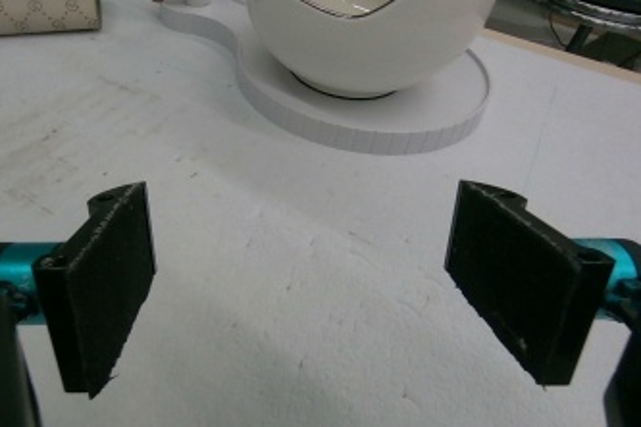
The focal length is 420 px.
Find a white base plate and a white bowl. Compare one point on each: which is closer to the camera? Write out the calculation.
White base plate: pixel (412, 122), depth ≈ 23.4 cm
White bowl: pixel (362, 47), depth ≈ 19.8 cm
Compare the depths: 19.8 < 23.4
Answer: white bowl
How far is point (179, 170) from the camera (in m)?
0.213
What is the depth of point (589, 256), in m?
0.073
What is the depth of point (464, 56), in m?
0.290
